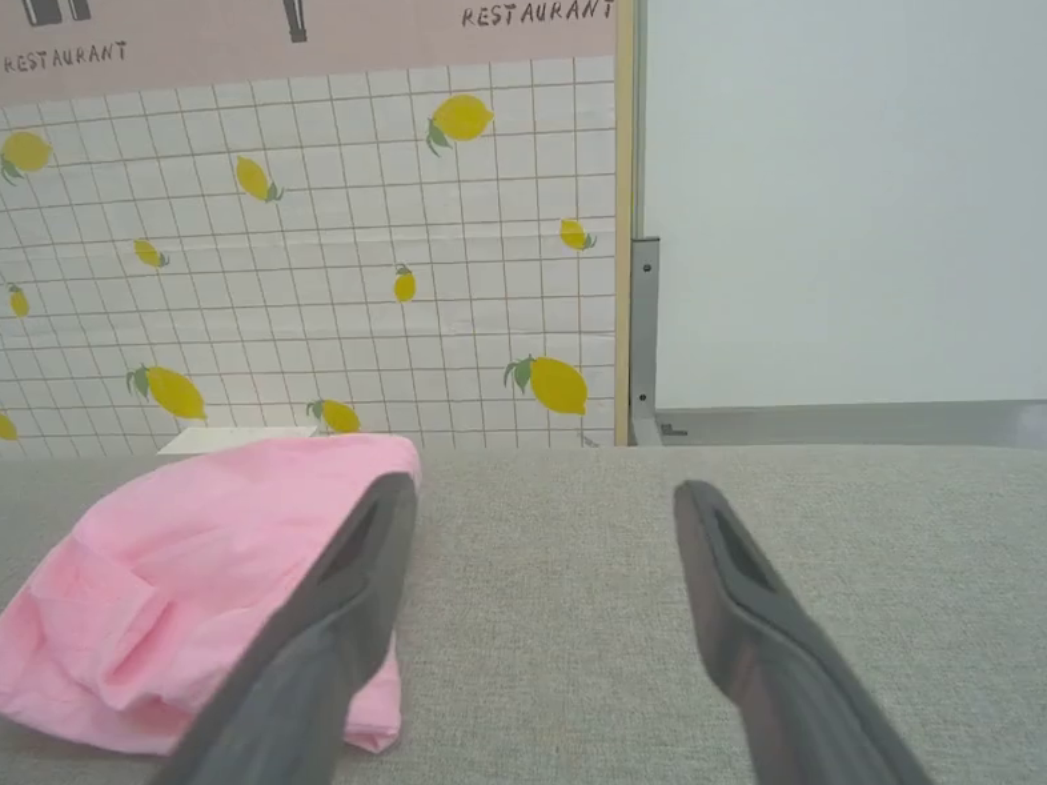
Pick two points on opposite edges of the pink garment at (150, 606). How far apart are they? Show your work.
Real size: about 15.4 cm
Opposite edges: (38, 729), (303, 439)
Size in pixels = sqrt((303 - 38)^2 + (729 - 439)^2) = 393 px
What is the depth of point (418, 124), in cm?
79.8
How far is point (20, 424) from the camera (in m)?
1.067
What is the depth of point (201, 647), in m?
0.221
